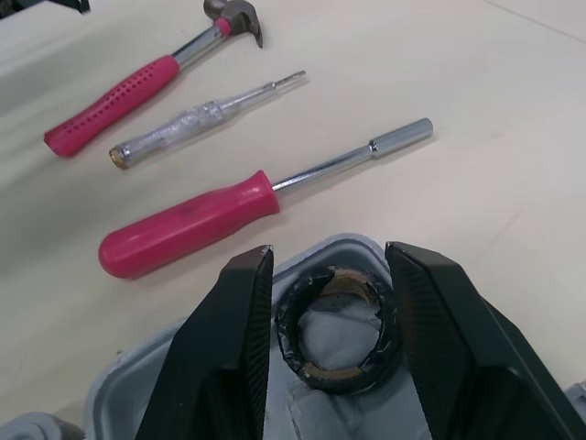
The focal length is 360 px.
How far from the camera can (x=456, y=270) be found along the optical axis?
0.240 ft

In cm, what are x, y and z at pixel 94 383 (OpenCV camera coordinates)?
(-7.4, 5.9, 13.0)

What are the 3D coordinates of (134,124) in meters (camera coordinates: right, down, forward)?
(-0.120, -0.074, 0.264)

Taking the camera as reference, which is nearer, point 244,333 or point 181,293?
point 244,333

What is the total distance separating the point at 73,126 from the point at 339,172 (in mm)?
186

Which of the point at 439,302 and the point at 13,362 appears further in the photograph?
the point at 13,362

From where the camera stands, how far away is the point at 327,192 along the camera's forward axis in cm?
19.7

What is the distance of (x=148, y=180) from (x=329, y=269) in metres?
0.143

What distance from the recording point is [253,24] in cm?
28.3

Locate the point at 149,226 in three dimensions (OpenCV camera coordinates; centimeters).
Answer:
(-7.2, 0.2, 17.6)

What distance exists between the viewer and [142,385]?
137mm

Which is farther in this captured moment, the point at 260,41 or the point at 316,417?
the point at 260,41

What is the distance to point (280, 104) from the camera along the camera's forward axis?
9.84 inches

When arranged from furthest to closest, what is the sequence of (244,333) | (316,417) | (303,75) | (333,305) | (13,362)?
(303,75) > (13,362) > (333,305) > (316,417) > (244,333)

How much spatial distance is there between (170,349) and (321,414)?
83 millimetres

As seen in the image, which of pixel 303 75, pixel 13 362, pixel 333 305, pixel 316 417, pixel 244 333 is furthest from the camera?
pixel 303 75

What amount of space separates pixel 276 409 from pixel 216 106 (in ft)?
0.621

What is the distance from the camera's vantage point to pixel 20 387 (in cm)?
16.2

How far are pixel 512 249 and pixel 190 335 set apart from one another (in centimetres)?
15.3

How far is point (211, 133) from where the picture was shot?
24.3 centimetres

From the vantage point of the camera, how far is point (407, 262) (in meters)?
0.084

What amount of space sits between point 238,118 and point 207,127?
23 millimetres

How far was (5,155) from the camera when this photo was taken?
274 mm
